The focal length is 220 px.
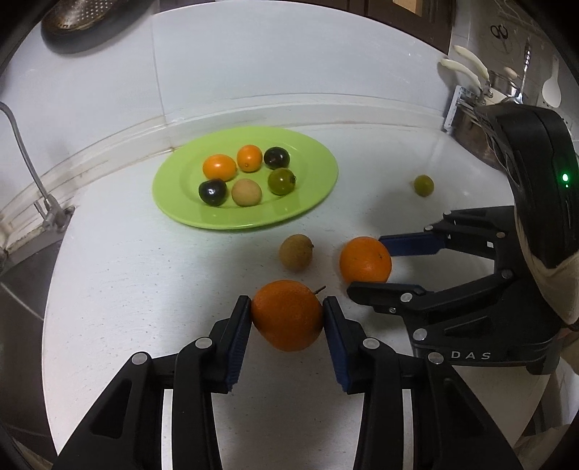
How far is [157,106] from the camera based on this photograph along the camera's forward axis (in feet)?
0.842

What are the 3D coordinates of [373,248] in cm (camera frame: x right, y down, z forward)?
(6.0, 0.2, 14.8)

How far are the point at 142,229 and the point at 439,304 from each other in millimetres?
258

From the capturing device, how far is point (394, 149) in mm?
337

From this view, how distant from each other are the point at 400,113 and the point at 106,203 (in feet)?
2.000

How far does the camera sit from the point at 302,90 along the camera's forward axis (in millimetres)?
330

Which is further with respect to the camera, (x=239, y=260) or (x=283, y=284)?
(x=239, y=260)

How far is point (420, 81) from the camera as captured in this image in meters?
0.361

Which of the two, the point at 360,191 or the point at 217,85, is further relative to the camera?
the point at 217,85

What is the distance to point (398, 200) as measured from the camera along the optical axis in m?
0.240

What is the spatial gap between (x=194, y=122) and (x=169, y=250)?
23.5cm

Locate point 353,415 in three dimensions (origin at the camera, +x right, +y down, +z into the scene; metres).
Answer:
(0.042, 0.108, 0.106)

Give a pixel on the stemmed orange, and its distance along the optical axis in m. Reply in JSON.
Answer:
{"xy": [287, 315], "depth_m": 0.098}

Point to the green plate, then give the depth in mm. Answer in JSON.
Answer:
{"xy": [318, 188], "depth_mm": 217}

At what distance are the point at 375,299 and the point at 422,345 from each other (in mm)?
52

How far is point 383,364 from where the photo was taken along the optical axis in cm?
6.3

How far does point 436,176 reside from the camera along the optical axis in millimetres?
294

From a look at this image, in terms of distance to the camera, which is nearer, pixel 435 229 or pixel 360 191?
pixel 435 229

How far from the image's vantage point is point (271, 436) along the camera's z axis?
9.7cm
